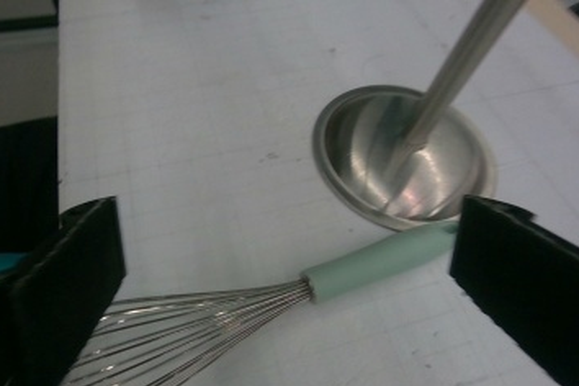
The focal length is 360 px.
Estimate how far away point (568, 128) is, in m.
0.307
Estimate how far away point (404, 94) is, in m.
0.312
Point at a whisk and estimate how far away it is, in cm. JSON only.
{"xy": [162, 336], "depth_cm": 21.0}
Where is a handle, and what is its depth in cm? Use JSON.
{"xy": [416, 246], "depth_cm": 23.2}
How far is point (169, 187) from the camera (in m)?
0.263
